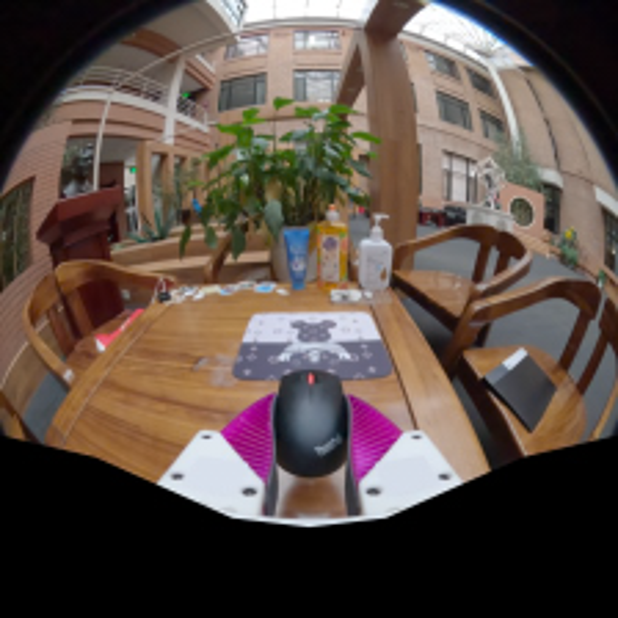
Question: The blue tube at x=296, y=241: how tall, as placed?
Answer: 6.0 inches

